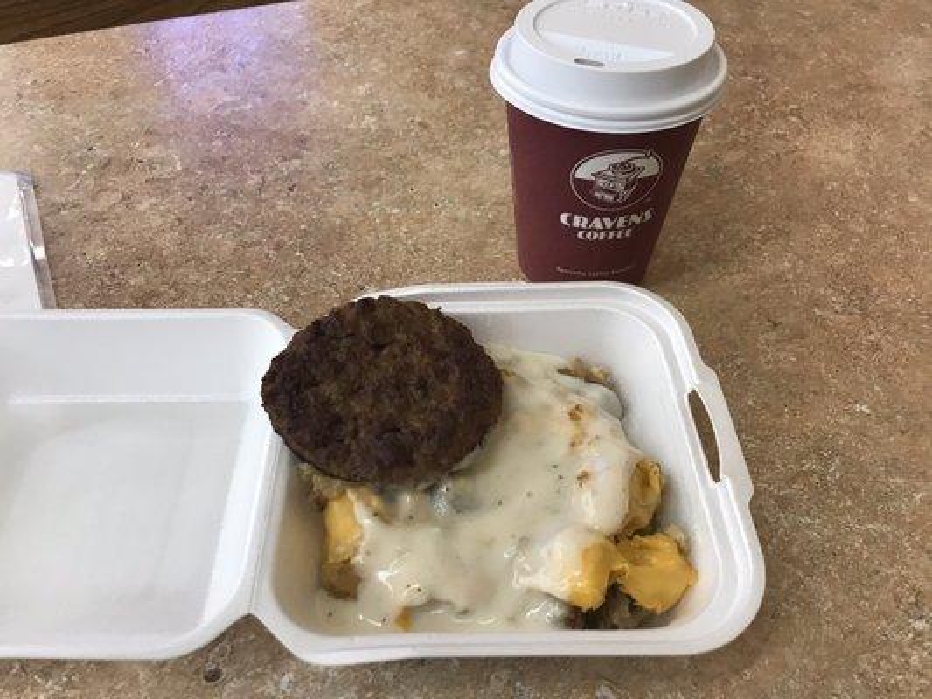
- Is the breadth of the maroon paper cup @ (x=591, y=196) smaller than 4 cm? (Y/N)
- N
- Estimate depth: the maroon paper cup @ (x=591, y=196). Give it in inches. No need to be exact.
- 23 in.
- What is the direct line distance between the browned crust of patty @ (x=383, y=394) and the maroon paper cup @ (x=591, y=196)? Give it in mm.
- Estimated: 130 mm.
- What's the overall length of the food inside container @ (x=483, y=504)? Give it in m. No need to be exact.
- I'd say 0.18 m.
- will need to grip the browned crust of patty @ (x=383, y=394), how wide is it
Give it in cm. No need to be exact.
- Somewhere near 9 cm.
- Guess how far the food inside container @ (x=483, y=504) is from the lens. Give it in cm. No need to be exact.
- Around 52 cm.
